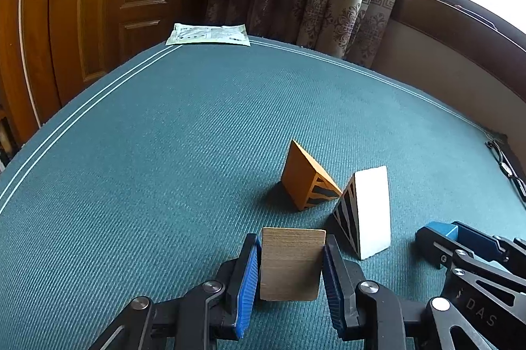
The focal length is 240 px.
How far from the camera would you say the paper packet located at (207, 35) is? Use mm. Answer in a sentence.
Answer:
Along the camera's viewing axis, the paper packet located at (207, 35) is 358 mm out.
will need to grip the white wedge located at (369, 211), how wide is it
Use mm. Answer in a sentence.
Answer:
The white wedge located at (369, 211) measures 41 mm across.
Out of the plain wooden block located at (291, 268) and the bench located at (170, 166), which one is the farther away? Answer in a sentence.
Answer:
Of the pair the plain wooden block located at (291, 268) and the bench located at (170, 166), the one farther out is the bench.
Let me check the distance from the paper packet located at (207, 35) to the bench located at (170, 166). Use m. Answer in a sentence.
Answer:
Between the paper packet located at (207, 35) and the bench located at (170, 166), the distance is 0.315 m.
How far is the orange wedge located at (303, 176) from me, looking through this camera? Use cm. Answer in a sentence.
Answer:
Seen from the camera, the orange wedge located at (303, 176) lies at a depth of 15.0 cm.
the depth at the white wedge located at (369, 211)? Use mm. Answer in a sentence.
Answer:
The white wedge located at (369, 211) appears at a camera distance of 147 mm.
